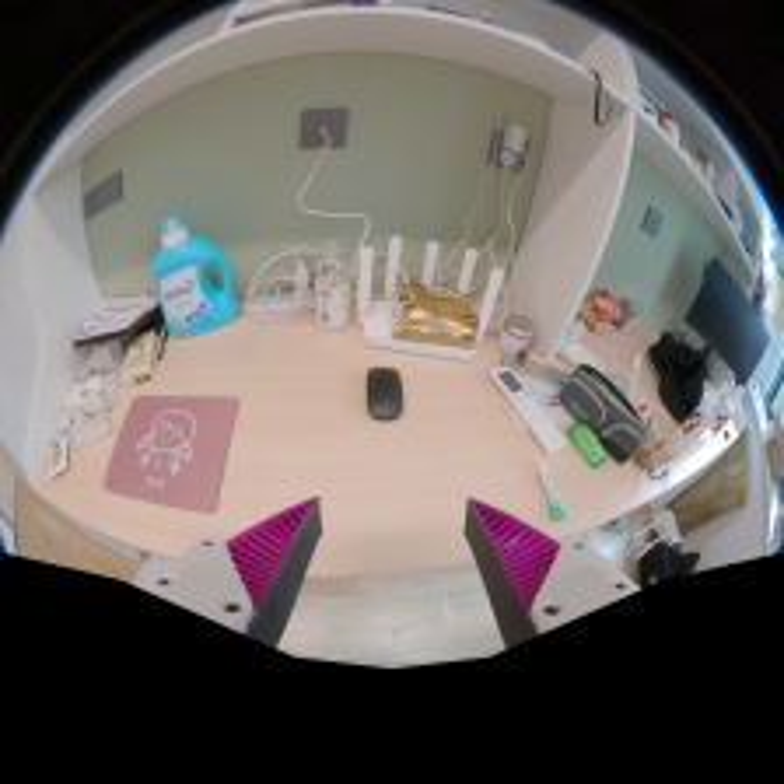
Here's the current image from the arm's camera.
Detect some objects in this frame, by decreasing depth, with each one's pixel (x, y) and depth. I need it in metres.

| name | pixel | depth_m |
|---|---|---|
| white remote control | [572, 351] | 0.626 |
| clear plastic bottle | [516, 334] | 0.579 |
| gold foil package | [449, 320] | 0.544 |
| white remote control | [512, 383] | 0.543 |
| clear plastic bottle | [334, 278] | 0.532 |
| blue detergent bottle | [190, 306] | 0.522 |
| black computer mouse | [383, 383] | 0.505 |
| green packet | [582, 439] | 0.469 |
| white and green tube | [554, 498] | 0.395 |
| pink mouse pad | [169, 449] | 0.392 |

